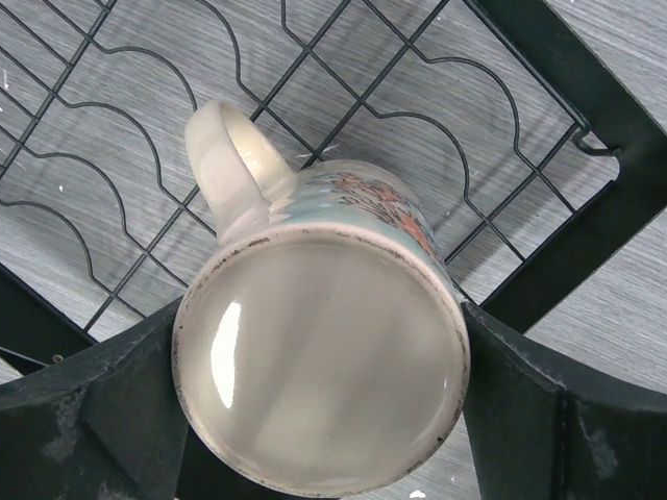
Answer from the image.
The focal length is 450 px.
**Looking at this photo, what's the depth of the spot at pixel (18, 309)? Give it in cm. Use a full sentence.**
The distance from the camera to the spot at pixel (18, 309) is 24.6 cm.

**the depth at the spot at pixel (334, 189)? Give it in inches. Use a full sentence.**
Relative to the camera, the spot at pixel (334, 189) sits at a depth of 5.7 in.

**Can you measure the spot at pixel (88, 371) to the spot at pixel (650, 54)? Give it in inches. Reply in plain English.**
Straight-line distance, the spot at pixel (88, 371) to the spot at pixel (650, 54): 11.3 in.

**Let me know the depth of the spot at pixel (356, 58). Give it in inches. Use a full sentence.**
The spot at pixel (356, 58) has a depth from the camera of 8.9 in.

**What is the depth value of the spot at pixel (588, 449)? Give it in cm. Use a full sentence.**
The camera sees the spot at pixel (588, 449) at a depth of 6.8 cm.

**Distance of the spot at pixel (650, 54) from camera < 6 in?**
no

